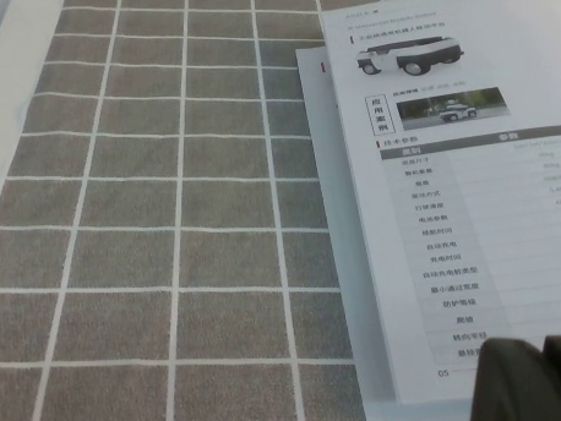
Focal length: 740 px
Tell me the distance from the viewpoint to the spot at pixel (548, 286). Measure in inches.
Its depth is about 12.8 in.
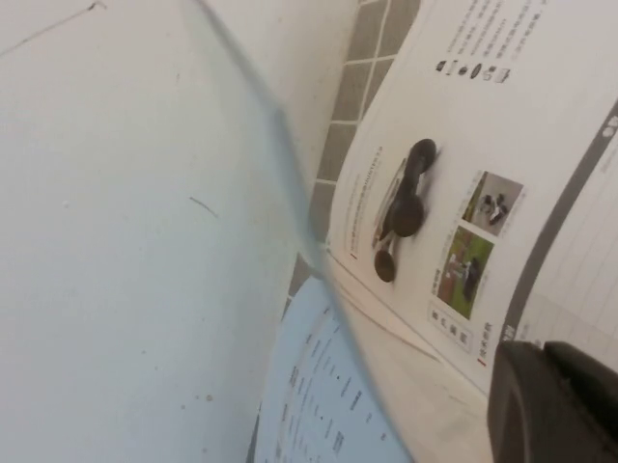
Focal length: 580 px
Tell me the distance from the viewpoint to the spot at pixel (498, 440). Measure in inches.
Its depth is about 4.2 in.
